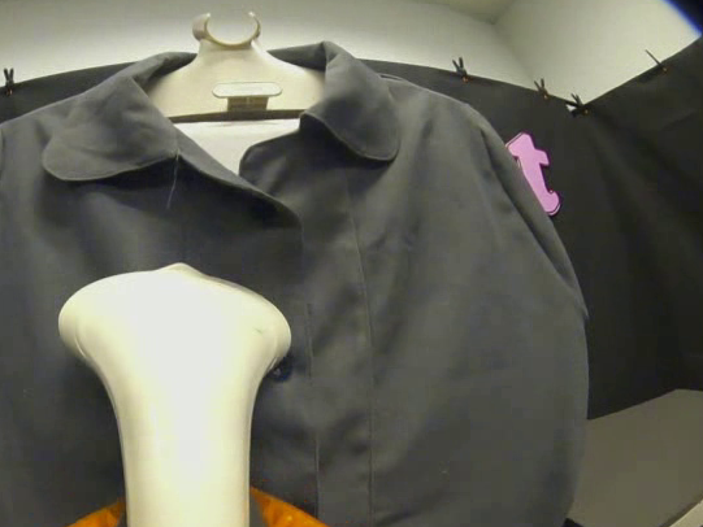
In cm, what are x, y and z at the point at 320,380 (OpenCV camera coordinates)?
(-1.5, 7.2, 22.3)

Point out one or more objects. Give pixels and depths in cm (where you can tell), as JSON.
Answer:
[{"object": "pale hanger", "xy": [235, 72]}, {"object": "garment steamer", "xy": [179, 448], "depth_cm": 10.0}, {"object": "dark jacket", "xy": [387, 357], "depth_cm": 24.2}, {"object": "grey box", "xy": [660, 487]}]

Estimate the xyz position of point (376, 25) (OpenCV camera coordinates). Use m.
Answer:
(0.265, -1.374, 1.857)

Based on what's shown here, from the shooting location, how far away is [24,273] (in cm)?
18.8

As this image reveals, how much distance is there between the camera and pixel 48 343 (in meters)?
0.178

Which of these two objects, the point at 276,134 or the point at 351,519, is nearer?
the point at 351,519

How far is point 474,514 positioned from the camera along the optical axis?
216mm

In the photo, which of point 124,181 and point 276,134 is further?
point 276,134

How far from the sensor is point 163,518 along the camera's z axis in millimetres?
84

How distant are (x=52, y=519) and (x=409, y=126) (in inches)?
15.04

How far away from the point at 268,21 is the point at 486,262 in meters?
1.903

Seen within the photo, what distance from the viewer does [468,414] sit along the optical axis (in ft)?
0.787

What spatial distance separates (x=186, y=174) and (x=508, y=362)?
242 millimetres

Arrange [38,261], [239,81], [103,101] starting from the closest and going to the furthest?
1. [38,261]
2. [103,101]
3. [239,81]

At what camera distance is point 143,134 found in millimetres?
233

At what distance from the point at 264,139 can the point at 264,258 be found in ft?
0.329

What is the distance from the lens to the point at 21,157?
0.220 metres

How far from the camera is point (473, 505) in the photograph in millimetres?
218
